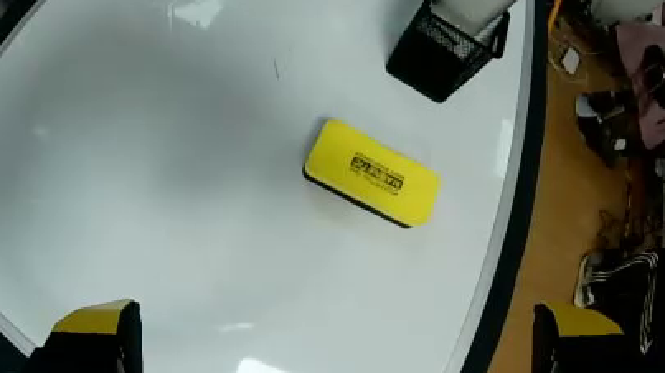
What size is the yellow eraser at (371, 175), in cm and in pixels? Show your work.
Physical span ≈ 10.9 cm
Endpoints: (313, 144), (431, 207)
Span in the image = √((431 − 313)² + (207 − 144)²) = 134 px
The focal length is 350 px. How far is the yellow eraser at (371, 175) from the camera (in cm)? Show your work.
Distance from the camera = focal length × physical span / span in the image = 350 × 10.9 / 134 = 28.5 cm
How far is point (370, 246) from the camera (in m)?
0.28
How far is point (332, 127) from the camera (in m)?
0.28
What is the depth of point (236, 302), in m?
0.24
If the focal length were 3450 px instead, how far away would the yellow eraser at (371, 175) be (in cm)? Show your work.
Distance from the camera = focal length × physical span / span in the image = 3450 × 10.9 / 134 = 280.6 cm
